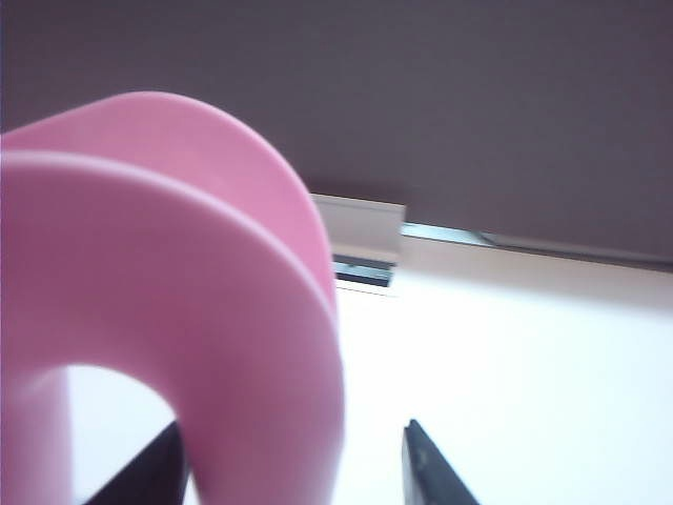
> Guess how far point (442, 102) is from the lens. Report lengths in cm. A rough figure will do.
It's 52 cm away.
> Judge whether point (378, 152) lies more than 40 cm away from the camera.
yes
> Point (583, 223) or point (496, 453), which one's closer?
Should be point (496, 453).
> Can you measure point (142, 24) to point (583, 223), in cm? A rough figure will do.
Roughly 55 cm.
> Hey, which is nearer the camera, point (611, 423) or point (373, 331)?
Going with point (611, 423).
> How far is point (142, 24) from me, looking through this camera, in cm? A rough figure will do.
Close to 55 cm.
